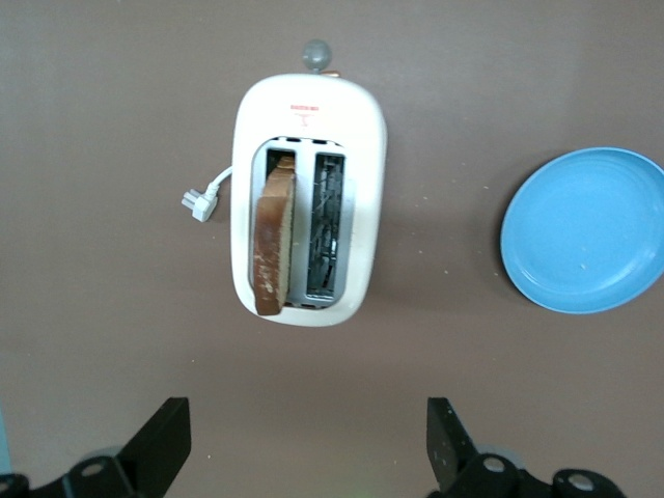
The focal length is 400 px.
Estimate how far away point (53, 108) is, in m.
0.504
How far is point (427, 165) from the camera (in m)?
0.482
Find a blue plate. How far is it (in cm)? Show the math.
Location: (582, 238)
Edge pixels: (582, 149), (582, 312)
Apparent size = 312 − 149 = 163 px
True size ≈ 19.8 cm
Depth = focal length × true size ÷ apparent size = 400 × 19.8 ÷ 163 = 48.6 cm
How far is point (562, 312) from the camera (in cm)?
49.5
